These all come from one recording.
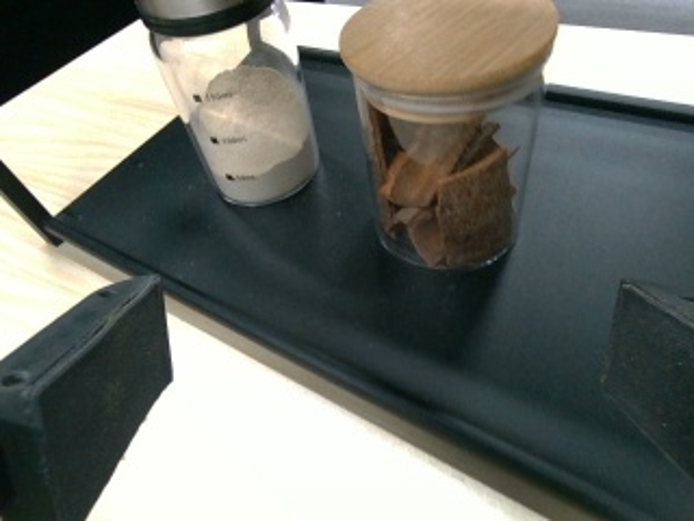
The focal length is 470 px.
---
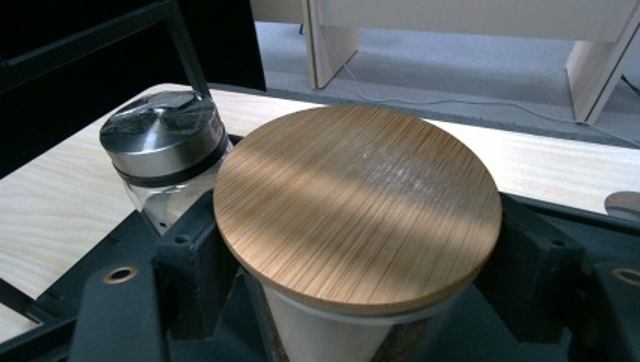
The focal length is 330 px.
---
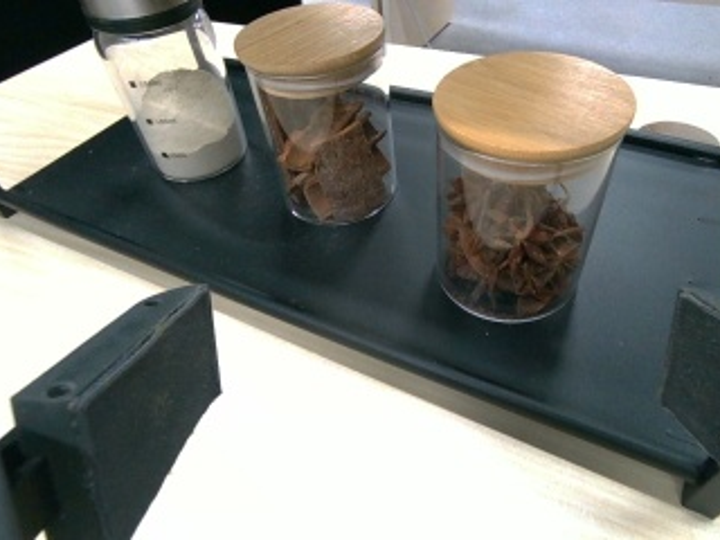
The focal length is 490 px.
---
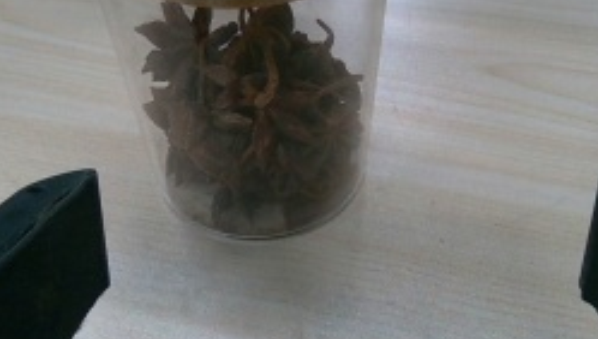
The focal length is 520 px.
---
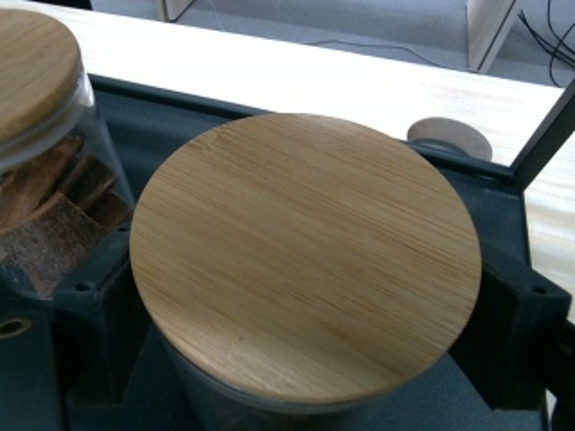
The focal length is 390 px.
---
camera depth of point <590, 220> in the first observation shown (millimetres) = 203
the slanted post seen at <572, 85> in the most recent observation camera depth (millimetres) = 174
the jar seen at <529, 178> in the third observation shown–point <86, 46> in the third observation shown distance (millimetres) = 515
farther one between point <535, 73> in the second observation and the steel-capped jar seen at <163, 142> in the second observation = point <535, 73> in the second observation
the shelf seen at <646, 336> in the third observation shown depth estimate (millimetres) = 192
